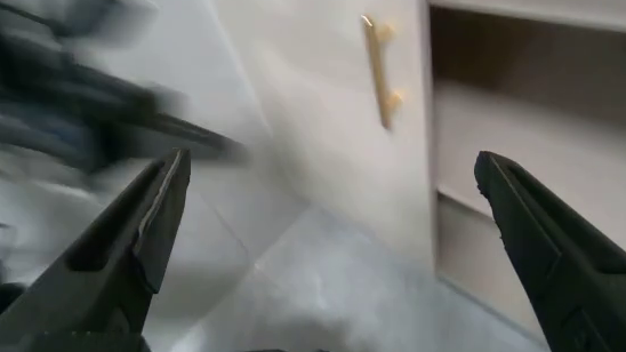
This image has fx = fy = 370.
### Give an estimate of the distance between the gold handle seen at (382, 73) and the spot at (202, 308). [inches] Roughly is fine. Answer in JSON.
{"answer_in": 32}

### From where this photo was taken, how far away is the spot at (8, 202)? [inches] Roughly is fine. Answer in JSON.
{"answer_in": 24}

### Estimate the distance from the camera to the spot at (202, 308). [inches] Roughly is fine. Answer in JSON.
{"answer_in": 38}

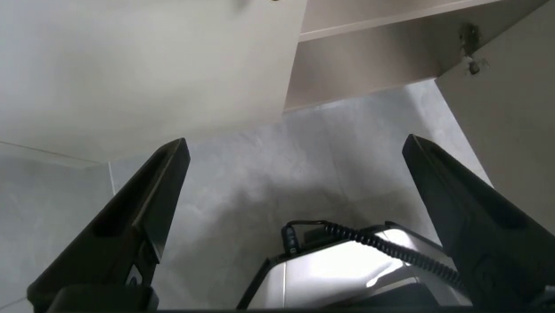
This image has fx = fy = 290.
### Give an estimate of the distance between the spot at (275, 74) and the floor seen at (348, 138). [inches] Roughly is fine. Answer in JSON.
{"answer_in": 15}

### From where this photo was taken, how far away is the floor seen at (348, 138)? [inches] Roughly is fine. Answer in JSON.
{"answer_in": 29}

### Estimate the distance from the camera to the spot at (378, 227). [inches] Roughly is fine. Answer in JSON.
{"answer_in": 19}

